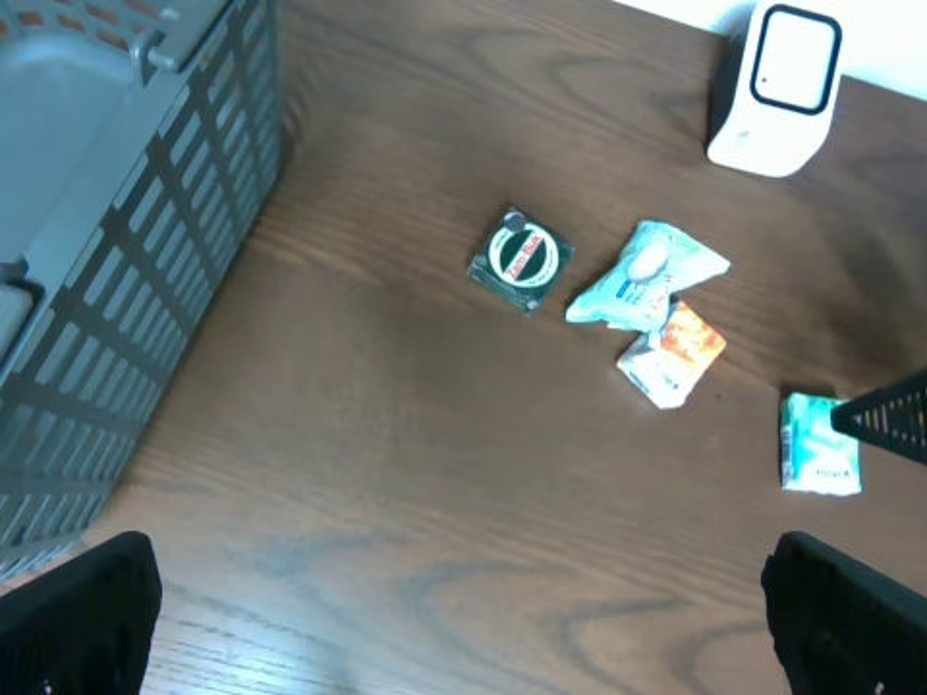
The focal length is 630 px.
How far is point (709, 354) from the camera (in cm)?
49.0
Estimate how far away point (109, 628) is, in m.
0.086
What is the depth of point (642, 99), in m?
0.579
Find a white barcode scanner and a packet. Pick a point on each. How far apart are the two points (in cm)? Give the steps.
White barcode scanner: pixel (781, 70), depth ≈ 51.4 cm
Packet: pixel (669, 263), depth ≈ 49.5 cm
Difference in the image plane ≈ 19.1 cm
Depth difference = 51.4 - 49.5 = 1.9 cm
Total distance = √(difference in the image plane² + depth difference²) = √(19.1² + 1.9²) = 19.2 cm
